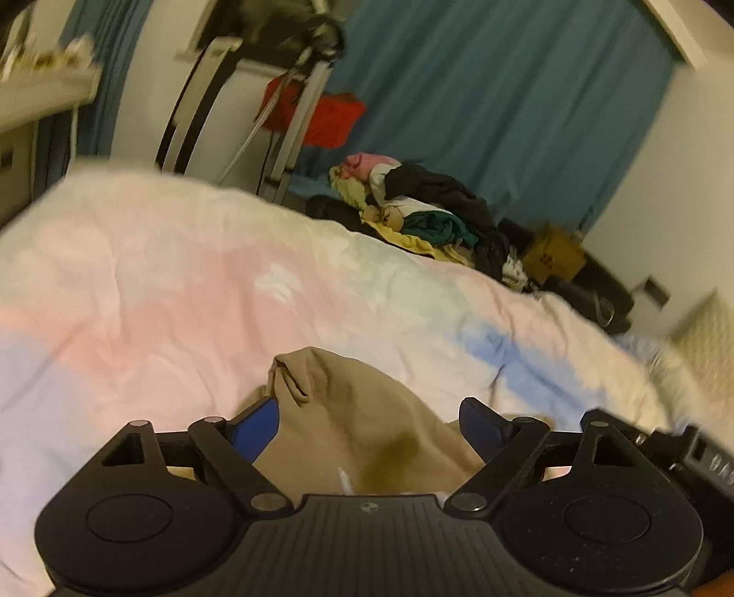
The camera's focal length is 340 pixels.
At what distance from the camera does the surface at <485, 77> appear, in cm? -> 122 cm.
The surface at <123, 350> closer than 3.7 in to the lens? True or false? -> False
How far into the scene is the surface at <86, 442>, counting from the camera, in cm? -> 16 cm.
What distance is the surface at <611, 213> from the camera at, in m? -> 1.63 m from the camera.
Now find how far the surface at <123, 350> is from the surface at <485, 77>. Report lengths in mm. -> It comes to 1685 mm.
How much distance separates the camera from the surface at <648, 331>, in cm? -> The surface at <648, 331> sits about 130 cm away.
